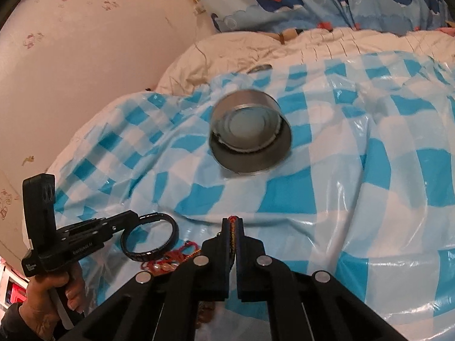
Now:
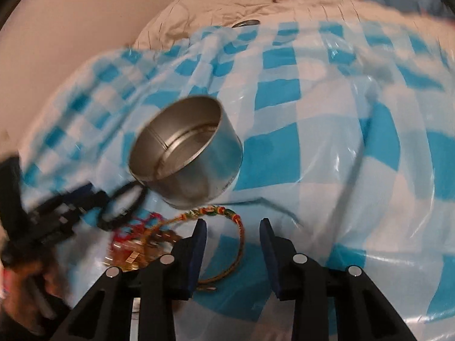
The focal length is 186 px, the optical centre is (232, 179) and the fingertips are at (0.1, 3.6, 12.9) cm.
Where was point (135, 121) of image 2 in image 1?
[166, 162]
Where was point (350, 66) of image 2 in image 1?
[353, 104]
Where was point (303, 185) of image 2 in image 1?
[318, 213]
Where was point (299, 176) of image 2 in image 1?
[314, 205]
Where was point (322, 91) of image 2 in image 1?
[329, 133]
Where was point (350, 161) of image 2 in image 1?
[352, 190]
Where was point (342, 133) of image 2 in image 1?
[346, 168]
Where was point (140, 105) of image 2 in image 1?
[170, 148]
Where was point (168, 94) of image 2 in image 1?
[196, 139]
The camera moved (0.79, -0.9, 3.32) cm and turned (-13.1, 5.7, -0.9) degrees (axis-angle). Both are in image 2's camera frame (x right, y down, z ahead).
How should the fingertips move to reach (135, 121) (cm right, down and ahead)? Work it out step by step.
Match in image 1: (166, 162)
Lens distortion: too large to triangulate
Depth by eye ≈ 25.1 cm
Right of the camera ≈ -15.2 cm
Down from the camera ≈ -9.1 cm
From the fingertips = (right, down, depth) - fingertips = (-15.2, -9.1, 25.1) - (0.1, 3.6, 12.9) = (-15.3, -12.7, 12.2) cm
Between the fingers? no
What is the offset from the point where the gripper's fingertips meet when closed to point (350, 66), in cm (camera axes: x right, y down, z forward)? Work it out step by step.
Match in image 1: (353, 104)
Lens distortion: too large to triangulate
Depth by eye ≈ 18.4 cm
Right of the camera ≈ 16.6 cm
Down from the camera ≈ -16.0 cm
From the fingertips = (right, down, depth) - fingertips = (16.6, -16.0, 18.4) - (0.1, 3.6, 12.9) = (16.5, -19.6, 5.5) cm
Between the fingers? no
